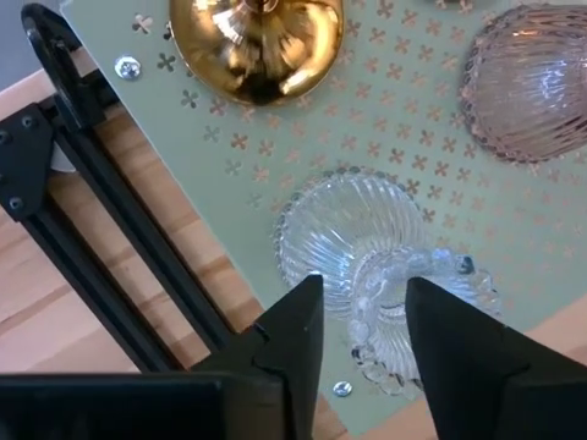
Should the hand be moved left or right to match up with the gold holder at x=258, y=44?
left
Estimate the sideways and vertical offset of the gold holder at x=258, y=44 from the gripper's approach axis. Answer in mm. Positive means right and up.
-37, 68
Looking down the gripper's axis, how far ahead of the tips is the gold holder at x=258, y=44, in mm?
63
